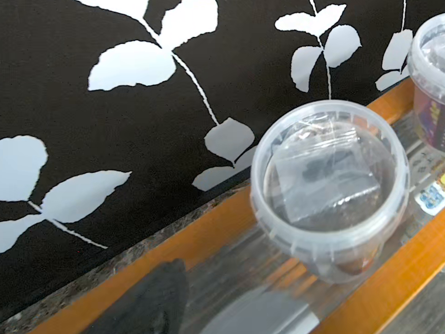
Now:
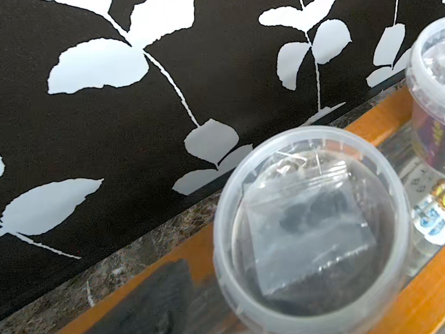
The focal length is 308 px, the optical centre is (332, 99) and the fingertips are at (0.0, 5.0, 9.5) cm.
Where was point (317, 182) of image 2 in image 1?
[332, 144]
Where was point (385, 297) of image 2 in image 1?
[386, 223]
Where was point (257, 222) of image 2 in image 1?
[285, 173]
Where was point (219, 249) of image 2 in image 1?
[256, 192]
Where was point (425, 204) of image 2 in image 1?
[425, 181]
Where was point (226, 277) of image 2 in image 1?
[263, 210]
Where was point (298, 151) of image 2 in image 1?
[316, 122]
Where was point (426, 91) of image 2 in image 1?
[423, 74]
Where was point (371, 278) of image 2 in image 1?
[374, 209]
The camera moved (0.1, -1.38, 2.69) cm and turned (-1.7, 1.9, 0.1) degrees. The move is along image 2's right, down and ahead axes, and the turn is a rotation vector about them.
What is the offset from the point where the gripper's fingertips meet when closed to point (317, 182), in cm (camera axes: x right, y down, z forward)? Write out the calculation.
In image 1: (332, 144)
Lens distortion: small
With the camera's turn undone = (332, 144) rotated by (1.7, -1.9, -0.1) degrees = (322, 135)
Shift in y = 135 - 182 = -47 px
Pixels from centre = 135 - 99 = 36 px
Depth = (focal length × move down - pixels from centre × move ahead) / shift = (308 × (-1.38) - 36 × 2.69) / (-47) = (-425.04 - 96.84) / (-47) = -521.88 / (-47) = 11.1 cm
Right of the camera ≈ -0.5 cm
Down from the camera ≈ 2.8 cm
From the fingertips = (right, down, depth) - fingertips = (-0.5, 2.8, 11.1) - (0.0, 5.0, 9.5) = (-0.5, -2.2, 1.6) cm
Is that point where the fingertips would close? no
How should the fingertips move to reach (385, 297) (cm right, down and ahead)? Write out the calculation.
In image 1: (386, 223)
Lens distortion: small
With the camera's turn undone = (386, 223) rotated by (1.7, -1.9, -0.1) degrees = (375, 212)
Shift in y = 212 - 297 = -85 px
Pixels from centre = 212 - 99 = 113 px
Depth = (focal length × move down - pixels from centre × move ahead) / shift = (308 × (-1.38) - 113 × 2.69) / (-85) = (-425.04 - 303.97) / (-85) = -729.01 / (-85) = 8.6 cm
Right of the camera ≈ 1.5 cm
Down from the camera ≈ 5.2 cm
From the fingertips = (right, down, depth) - fingertips = (1.5, 5.2, 8.6) - (0.0, 5.0, 9.5) = (1.5, 0.2, -0.9) cm
Is that point where the fingertips would close? yes
